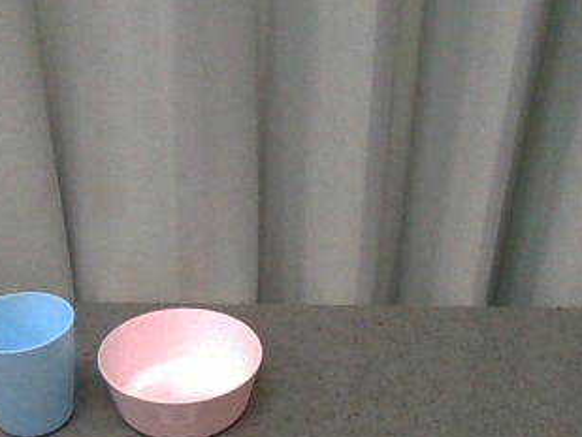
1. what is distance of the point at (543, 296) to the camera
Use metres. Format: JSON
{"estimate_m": 0.725}
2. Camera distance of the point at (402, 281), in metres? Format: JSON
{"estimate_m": 0.739}
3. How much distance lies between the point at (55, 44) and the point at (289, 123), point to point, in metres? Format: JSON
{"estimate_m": 0.201}
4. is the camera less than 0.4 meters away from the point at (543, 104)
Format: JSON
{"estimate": false}
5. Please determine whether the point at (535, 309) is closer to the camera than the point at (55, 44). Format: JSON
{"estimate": false}
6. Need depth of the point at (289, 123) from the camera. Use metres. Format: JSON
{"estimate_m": 0.652}
